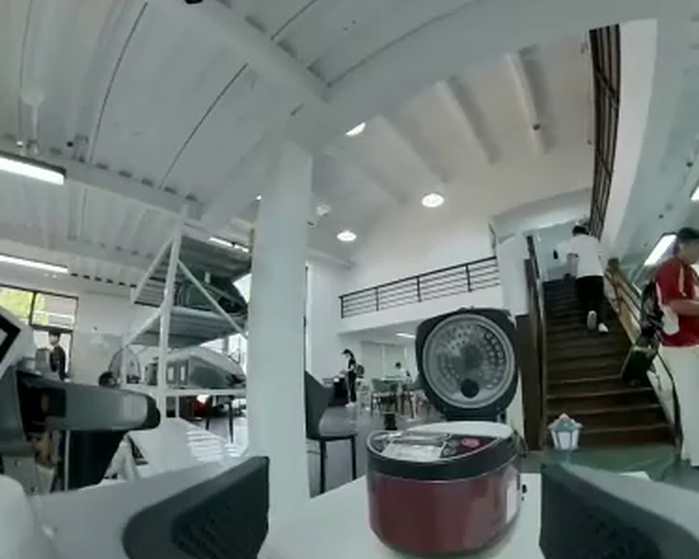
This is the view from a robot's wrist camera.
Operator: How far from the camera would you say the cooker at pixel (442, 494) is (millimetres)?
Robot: I'd estimate 276 mm.
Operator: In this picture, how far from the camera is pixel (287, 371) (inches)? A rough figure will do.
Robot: The depth is 59 in.
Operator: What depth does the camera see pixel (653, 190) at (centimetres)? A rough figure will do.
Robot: Approximately 180 cm.
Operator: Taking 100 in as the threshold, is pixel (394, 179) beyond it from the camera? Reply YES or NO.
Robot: YES
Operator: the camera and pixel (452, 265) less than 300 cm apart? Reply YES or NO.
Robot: NO
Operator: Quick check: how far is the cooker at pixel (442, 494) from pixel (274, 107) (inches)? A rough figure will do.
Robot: Around 90 in.
